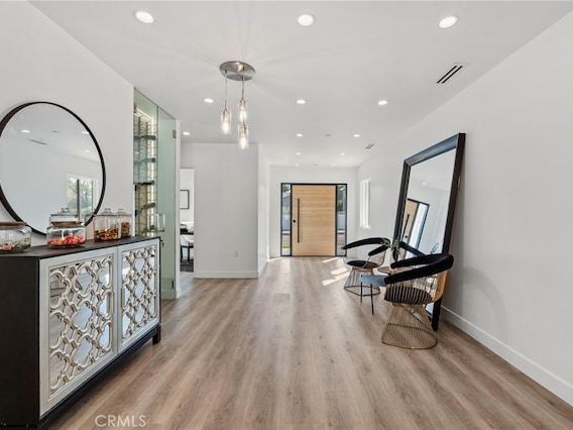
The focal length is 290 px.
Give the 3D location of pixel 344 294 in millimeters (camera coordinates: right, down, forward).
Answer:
(907, 1223, 4387)

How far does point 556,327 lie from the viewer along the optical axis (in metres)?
1.87

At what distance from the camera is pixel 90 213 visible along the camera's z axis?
245 centimetres

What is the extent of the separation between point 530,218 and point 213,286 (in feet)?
14.1

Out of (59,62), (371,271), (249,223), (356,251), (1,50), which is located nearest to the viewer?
(1,50)

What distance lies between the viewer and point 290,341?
276cm

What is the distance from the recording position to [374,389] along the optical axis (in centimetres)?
199

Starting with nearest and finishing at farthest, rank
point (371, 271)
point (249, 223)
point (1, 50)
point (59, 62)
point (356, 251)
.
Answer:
point (1, 50) → point (59, 62) → point (371, 271) → point (249, 223) → point (356, 251)

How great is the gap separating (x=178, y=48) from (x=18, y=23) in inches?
36.7

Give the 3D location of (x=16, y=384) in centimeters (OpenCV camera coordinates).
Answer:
(-137, 86, 153)

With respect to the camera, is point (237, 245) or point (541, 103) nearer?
point (541, 103)

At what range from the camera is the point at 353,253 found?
26.5ft

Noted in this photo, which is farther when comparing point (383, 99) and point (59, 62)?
point (383, 99)

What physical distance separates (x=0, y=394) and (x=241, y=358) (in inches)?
57.0

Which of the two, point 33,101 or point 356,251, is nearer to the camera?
point 33,101

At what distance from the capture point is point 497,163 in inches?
96.1

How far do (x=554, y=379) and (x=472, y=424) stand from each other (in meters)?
0.79

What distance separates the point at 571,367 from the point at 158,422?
2.60m

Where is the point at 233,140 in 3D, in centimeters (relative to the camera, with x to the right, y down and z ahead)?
(-93, -132, 517)

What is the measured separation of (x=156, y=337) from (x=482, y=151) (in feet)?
11.6

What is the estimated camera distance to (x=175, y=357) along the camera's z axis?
249 centimetres

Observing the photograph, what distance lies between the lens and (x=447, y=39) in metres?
2.09

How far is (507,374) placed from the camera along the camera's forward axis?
211 cm
